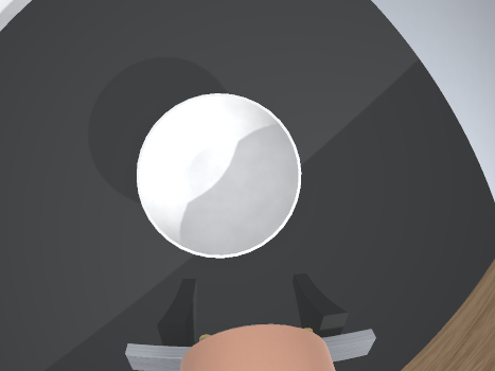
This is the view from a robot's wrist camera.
How far must the end effector travel sideways and vertically to aim directly at the spot at (280, 100)? Report lengths in inches.
Answer:
2.4 inches to the right; 2.7 inches up
Along the approach vector, what's the offset from the TCP to the bowl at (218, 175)? Report lengths in inches.
Answer:
7.5 inches
What is the projected distance from the fingertips to the spot at (249, 122) along the approach direction? Report lengths in inches.
Answer:
7.8 inches
From the tips of the fingers, how far forward along the approach axis is the spot at (280, 100)? Report lengths in inches.
Answer:
9.0 inches
Is the spot at (48, 155) still farther away than 13 inches along the line the tool tip is pointing?
Answer:
No
teleop check: sideways distance from claw to the bowl? Report lengths in inches.
Answer:
0.5 inches to the left
how much to nudge the hand left or right for the spot at (48, 155)
Report lengths in inches.
Answer:
9.2 inches to the left
In the end effector's frame, where vertically is the spot at (249, 122) compared with the gripper's line of pointing? Report lengths in inches.
Answer:
1.8 inches up
